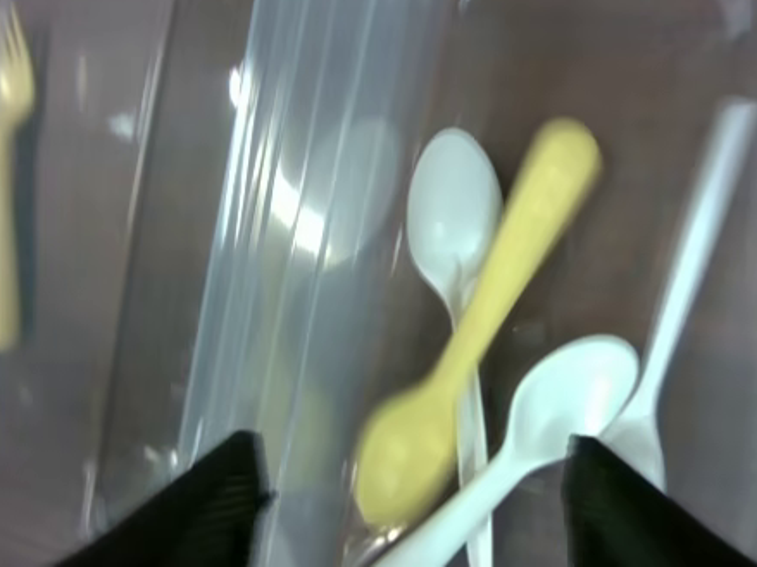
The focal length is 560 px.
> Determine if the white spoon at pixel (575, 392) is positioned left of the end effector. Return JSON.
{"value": false}
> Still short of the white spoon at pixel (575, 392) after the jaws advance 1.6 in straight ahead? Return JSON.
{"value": true}
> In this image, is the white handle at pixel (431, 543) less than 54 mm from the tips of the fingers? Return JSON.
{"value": false}
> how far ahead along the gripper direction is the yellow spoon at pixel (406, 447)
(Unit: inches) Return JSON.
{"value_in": 3.3}
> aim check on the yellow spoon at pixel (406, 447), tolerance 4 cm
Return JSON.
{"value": false}
